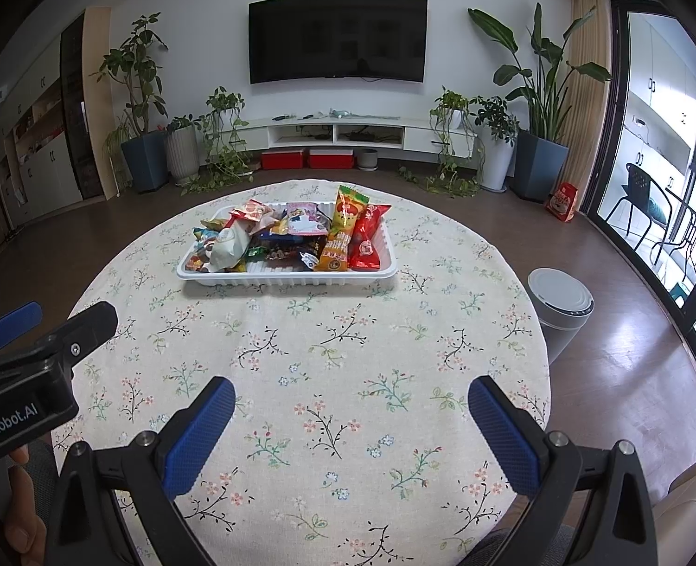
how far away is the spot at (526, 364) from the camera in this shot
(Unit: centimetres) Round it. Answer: I'd estimate 25 centimetres.
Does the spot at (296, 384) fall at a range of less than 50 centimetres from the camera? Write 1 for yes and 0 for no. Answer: 1
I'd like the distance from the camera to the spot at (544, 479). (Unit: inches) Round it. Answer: Roughly 2 inches from the viewpoint.
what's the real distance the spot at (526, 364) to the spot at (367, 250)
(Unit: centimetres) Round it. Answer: Close to 23 centimetres.
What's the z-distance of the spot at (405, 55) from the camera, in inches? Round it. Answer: 62 inches, roughly.
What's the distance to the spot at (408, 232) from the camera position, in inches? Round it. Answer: The camera is 17 inches from the spot at (408, 232).
